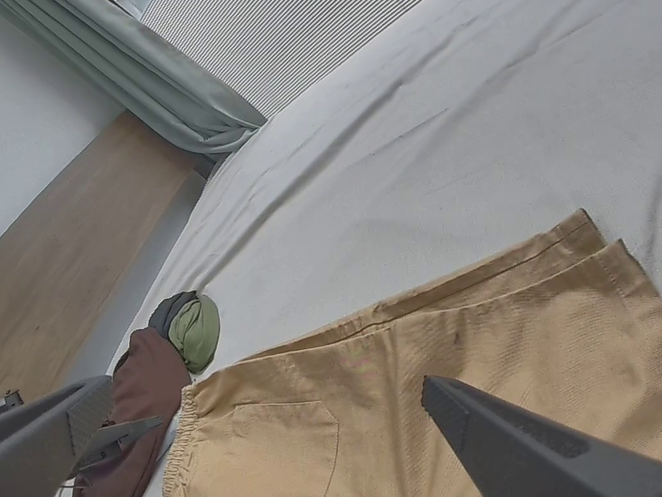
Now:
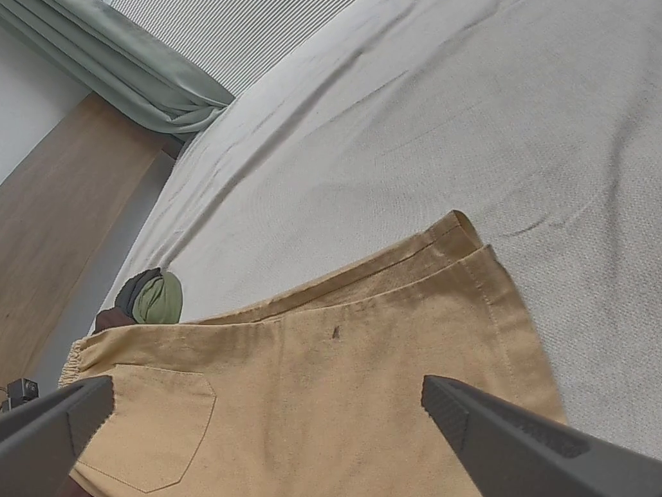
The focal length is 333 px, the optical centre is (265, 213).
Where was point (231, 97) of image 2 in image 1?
[262, 119]
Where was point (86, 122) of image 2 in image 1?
[120, 139]
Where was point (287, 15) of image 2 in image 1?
[321, 39]
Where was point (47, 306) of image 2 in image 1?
[77, 320]
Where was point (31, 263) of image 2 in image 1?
[62, 277]
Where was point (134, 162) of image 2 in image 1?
[166, 181]
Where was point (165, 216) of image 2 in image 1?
[198, 237]
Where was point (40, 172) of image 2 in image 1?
[74, 188]
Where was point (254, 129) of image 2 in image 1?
[290, 154]
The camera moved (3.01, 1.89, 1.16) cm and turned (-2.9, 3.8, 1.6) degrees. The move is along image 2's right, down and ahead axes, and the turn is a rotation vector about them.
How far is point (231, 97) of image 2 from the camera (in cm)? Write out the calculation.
In image 1: (262, 119)
Lens distortion: small
Corrected for the turn = (262, 119) rotated by (2.9, -3.8, -1.6) degrees = (237, 101)
Disparity in x = 237 − 231 = 6 px, too small to triangulate
Estimated depth ≈ 134.3 cm
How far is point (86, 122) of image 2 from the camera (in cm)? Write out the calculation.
In image 1: (120, 139)
Lens distortion: too large to triangulate
Estimated depth ≈ 120.4 cm
